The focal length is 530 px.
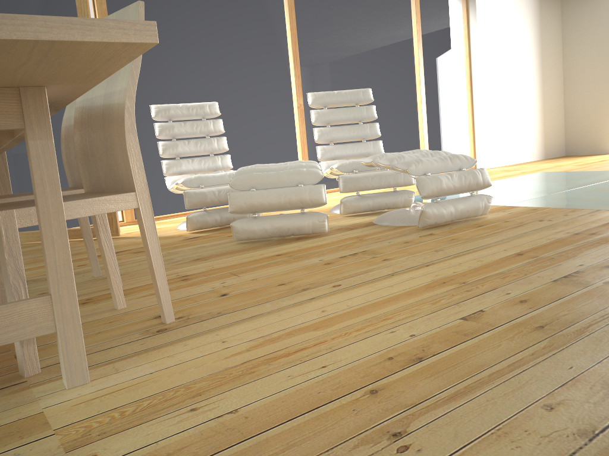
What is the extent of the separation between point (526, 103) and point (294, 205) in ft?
19.1

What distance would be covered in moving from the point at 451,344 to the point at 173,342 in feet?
2.55

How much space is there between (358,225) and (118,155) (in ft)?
6.44

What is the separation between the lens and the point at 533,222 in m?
2.89

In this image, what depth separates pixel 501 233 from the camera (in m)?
2.67

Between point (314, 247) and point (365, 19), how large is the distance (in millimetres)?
3993

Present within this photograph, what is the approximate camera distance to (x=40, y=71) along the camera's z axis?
102 centimetres

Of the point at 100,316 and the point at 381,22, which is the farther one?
the point at 381,22

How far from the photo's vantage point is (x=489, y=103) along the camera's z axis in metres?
7.09

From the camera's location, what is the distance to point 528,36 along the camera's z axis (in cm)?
755

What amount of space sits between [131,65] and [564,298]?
58.7 inches

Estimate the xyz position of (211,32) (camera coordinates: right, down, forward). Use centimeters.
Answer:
(-85, -165, 483)

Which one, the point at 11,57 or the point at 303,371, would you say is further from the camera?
the point at 303,371

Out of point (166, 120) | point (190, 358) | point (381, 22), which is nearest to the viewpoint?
point (190, 358)

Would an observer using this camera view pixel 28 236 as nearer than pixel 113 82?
No

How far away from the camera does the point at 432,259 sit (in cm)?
226

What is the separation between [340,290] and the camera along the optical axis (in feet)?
6.26

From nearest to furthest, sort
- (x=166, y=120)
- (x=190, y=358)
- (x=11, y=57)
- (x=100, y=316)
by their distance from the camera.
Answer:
(x=11, y=57) → (x=190, y=358) → (x=100, y=316) → (x=166, y=120)

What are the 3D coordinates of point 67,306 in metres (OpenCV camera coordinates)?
(-0.57, 0.23, 1.26)

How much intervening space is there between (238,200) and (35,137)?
182 cm

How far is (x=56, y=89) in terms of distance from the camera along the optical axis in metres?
1.27

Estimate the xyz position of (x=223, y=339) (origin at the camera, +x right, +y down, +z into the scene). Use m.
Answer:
(-0.23, 0.37, 1.52)

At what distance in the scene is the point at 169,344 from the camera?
1.52 meters
